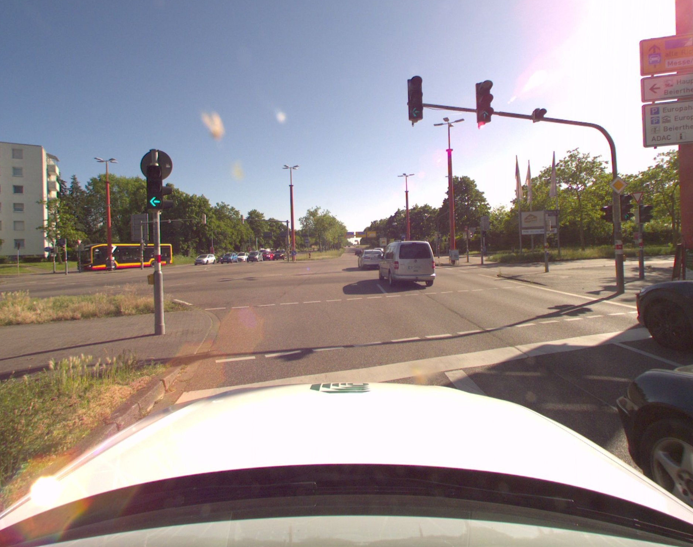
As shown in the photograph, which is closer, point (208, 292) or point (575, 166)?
point (208, 292)

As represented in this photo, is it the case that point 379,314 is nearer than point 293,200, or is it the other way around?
point 379,314

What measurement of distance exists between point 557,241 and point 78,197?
3926 inches

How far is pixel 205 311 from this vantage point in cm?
950

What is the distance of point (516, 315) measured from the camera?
8211 mm

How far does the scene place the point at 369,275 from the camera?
20.3m

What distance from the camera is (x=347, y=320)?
26.1 ft

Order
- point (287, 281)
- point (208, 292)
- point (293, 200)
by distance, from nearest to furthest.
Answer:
point (208, 292) < point (287, 281) < point (293, 200)

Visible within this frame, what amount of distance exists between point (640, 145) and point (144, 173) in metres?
12.5

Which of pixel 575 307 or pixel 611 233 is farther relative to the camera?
pixel 611 233

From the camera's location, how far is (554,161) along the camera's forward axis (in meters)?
33.6

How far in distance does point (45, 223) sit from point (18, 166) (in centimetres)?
923

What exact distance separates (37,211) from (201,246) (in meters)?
29.5

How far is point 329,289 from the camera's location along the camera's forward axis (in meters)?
14.0

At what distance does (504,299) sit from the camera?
10.8 meters

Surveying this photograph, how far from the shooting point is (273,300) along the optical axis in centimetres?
1109

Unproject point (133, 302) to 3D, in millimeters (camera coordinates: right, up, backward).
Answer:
(-5691, -764, -9497)

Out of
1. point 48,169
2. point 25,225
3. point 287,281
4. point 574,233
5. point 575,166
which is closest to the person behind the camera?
point 287,281

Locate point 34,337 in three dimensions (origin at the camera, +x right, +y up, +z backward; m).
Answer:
(-6.05, -1.21, -6.86)

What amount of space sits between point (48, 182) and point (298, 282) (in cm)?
6458

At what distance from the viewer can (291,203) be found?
4751 cm

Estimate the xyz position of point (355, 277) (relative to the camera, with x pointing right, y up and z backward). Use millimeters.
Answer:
(471, -150, -19616)

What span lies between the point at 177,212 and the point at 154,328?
61.4m
